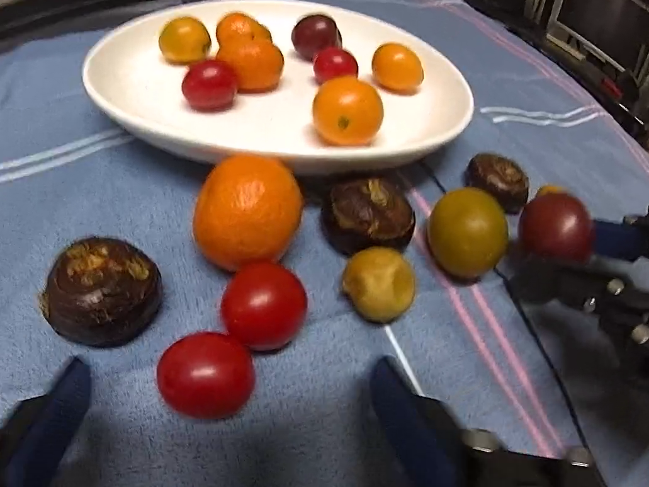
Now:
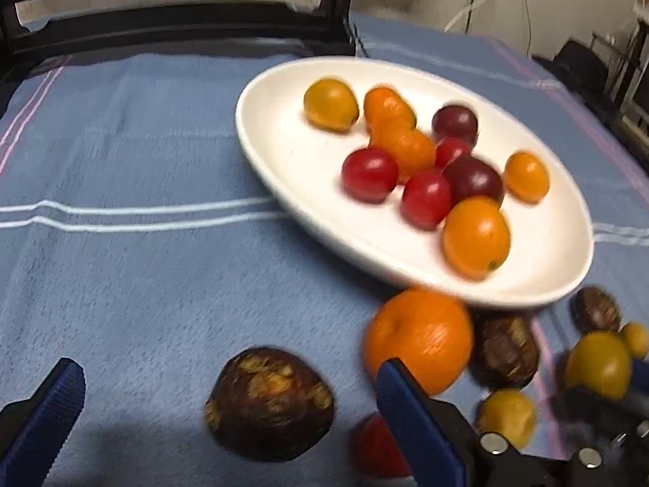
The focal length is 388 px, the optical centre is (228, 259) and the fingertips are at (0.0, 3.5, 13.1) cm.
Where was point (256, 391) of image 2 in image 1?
[73, 270]
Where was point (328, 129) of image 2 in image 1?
[186, 62]
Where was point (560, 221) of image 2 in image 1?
[434, 93]
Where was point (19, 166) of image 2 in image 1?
out of view
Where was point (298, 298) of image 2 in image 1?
[139, 200]
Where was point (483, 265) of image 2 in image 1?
[322, 132]
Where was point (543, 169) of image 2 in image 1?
[414, 54]
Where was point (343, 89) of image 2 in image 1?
[194, 23]
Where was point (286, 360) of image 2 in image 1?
[106, 243]
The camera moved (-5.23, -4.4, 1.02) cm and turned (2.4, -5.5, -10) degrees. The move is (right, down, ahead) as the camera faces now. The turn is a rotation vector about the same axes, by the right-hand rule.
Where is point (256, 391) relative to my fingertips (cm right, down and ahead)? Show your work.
In image 1: (73, 270)
Lens distortion: small
Corrected for the turn = (73, 270) rotated by (-2.4, 5.5, 10) degrees = (114, 263)
Shift in x = 114 − 256 = -142 px
Pixels from centre = 114 − 228 = -114 px
Depth = (focal length × move right − pixels from centre × move ahead) ÷ shift = (388 × (-5.23) − (-114) × 1.02) ÷ (-142) = (-2029.24 − (-116.28)) ÷ (-142) = -1912.96 ÷ (-142) = 13.5 cm
Right of the camera ≈ 1.0 cm
Down from the camera ≈ 4.8 cm
From the fingertips = (right, down, depth) − fingertips = (1.0, 4.8, 13.5) − (0.0, 3.5, 13.1) = (1.0, 1.3, 0.4) cm
Between the fingers? maybe
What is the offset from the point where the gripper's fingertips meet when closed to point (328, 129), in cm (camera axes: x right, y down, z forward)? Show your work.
In image 1: (186, 62)
Lens distortion: too large to triangulate
Depth ≈ 25.7 cm
Right of the camera ≈ 7.1 cm
Down from the camera ≈ -9.2 cm
From the fingertips = (right, down, depth) − fingertips = (7.1, -9.2, 25.7) − (0.0, 3.5, 13.1) = (7.1, -12.7, 12.6) cm
Between the fingers? no
